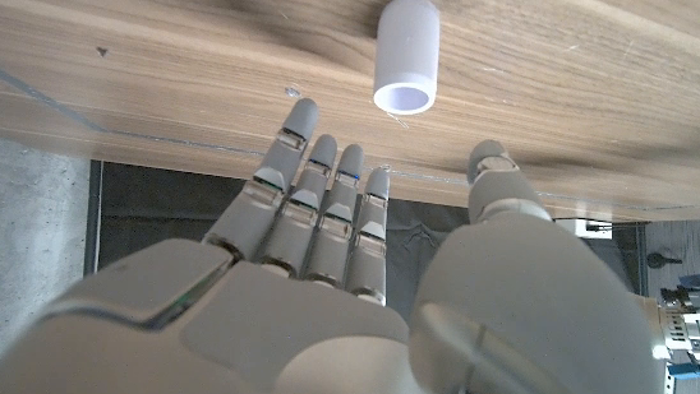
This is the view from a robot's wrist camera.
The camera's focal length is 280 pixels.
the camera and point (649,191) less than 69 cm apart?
yep

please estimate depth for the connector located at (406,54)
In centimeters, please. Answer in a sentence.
The estimated depth of the connector located at (406,54) from the camera is 14.0 cm.

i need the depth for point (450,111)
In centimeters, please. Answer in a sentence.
The depth of point (450,111) is 25.9 cm.

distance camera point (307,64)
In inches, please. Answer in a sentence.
Looking through the camera, point (307,64) is about 8.3 in away.

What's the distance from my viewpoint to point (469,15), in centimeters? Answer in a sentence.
The depth of point (469,15) is 15.4 cm.

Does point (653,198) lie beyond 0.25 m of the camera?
yep

